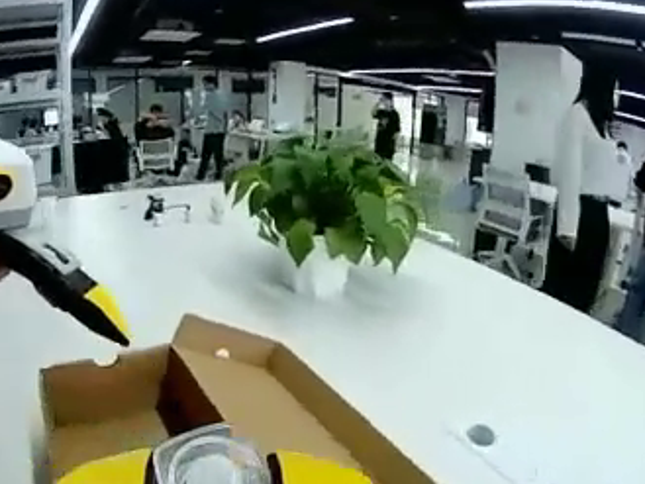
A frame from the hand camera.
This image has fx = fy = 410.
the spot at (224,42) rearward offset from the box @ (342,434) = 5.17 m
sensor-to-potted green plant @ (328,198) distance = 0.71 m
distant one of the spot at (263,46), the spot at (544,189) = the spot at (263,46)
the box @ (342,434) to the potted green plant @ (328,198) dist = 0.40 m
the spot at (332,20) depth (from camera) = 5.00 m
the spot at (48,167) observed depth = 1.97 m
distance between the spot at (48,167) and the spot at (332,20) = 4.33 m
